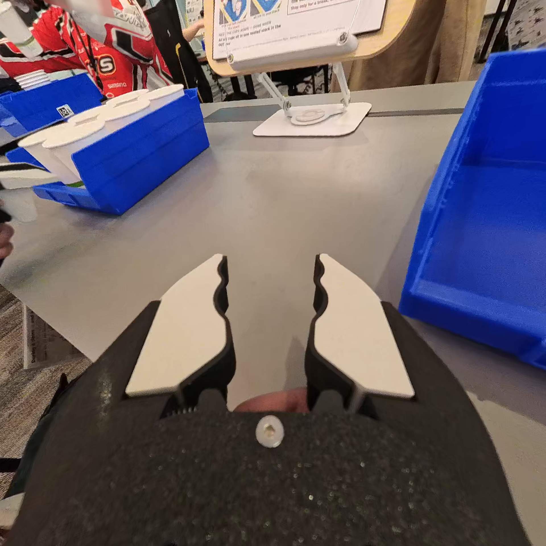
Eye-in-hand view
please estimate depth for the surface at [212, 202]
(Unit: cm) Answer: 35.6 cm.
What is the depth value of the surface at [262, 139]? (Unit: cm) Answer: 48.9 cm.
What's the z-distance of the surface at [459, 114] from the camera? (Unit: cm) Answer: 38.8 cm.
